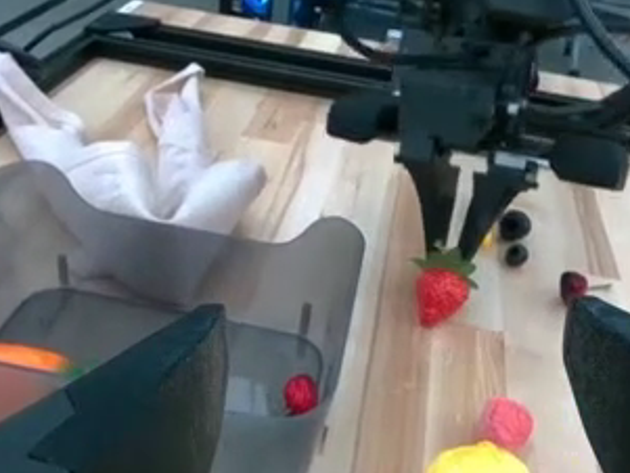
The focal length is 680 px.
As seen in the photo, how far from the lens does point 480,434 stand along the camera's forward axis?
0.345 meters

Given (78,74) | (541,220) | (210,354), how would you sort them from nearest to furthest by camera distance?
1. (210,354)
2. (541,220)
3. (78,74)

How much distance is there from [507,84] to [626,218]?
0.806ft

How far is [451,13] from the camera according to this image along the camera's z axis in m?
0.364

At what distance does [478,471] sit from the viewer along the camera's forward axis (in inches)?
11.07

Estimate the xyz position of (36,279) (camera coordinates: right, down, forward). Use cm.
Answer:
(-16.1, 2.4, 39.6)

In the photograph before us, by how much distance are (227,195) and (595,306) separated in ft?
1.097

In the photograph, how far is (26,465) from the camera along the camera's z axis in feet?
0.194

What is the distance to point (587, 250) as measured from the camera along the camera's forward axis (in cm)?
50.3

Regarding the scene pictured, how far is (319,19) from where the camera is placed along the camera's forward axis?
2.778 meters

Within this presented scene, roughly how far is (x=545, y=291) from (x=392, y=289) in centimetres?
10.7

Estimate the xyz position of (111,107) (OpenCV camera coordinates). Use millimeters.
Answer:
(-179, -114, 597)

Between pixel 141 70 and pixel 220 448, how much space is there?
49.3cm

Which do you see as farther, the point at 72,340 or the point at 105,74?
the point at 105,74

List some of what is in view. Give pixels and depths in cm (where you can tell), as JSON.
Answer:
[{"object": "small red berry", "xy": [300, 392], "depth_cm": 33.4}, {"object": "clear-greyish tub", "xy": [118, 331]}]

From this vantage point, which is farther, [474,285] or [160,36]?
[160,36]

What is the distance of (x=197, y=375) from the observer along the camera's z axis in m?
0.089

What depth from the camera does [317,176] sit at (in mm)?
544
